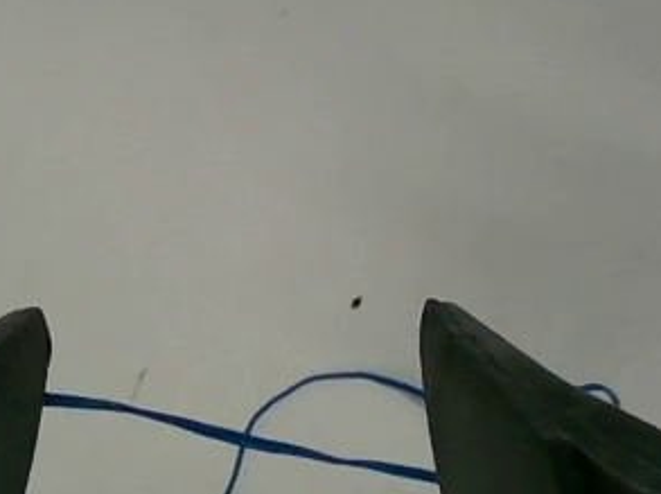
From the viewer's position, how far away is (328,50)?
354 mm

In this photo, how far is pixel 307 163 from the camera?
339 mm

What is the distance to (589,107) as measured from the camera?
30.0cm

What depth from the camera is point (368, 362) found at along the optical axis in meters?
0.300

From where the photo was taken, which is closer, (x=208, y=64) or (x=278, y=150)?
(x=278, y=150)

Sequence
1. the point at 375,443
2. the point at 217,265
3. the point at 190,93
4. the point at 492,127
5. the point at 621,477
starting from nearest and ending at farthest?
the point at 621,477 → the point at 375,443 → the point at 492,127 → the point at 217,265 → the point at 190,93

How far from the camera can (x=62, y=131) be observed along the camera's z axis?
0.402 meters

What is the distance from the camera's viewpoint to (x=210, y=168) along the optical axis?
35.8 cm

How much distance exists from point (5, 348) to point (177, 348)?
0.696 feet

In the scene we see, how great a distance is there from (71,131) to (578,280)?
0.777 feet

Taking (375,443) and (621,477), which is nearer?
(621,477)

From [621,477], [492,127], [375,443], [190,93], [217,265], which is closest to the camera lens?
[621,477]

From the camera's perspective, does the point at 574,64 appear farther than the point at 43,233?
No

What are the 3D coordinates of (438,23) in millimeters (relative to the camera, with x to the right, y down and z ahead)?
(40, -84, 337)

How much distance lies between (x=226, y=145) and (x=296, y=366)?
0.329 ft

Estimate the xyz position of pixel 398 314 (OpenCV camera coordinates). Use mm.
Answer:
(22, 22, 302)

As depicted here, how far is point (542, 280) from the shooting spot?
0.286 m

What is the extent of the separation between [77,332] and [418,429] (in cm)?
14.9

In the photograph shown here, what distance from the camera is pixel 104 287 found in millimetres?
359

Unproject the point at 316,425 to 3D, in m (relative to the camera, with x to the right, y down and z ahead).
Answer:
(-0.005, 0.059, 0.300)

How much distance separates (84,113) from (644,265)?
0.251 meters

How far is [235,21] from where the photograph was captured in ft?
1.250

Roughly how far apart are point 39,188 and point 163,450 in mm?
143
